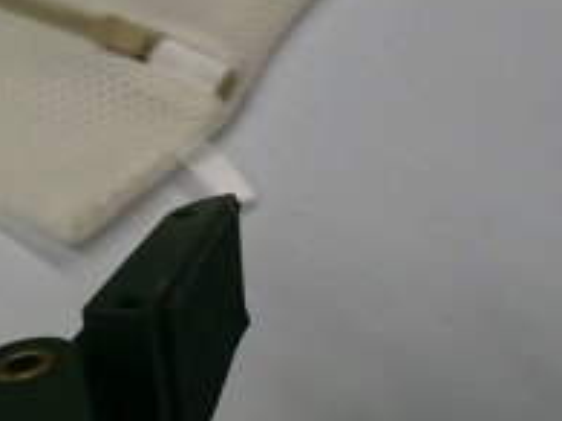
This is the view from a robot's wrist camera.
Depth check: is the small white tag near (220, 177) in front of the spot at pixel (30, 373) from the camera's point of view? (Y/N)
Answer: N
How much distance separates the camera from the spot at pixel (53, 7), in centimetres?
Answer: 24.7
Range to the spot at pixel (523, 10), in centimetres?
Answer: 23.0
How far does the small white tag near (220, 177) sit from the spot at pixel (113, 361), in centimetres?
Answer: 12.1
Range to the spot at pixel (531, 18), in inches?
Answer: 8.9
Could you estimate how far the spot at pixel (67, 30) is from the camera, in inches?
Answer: 9.5
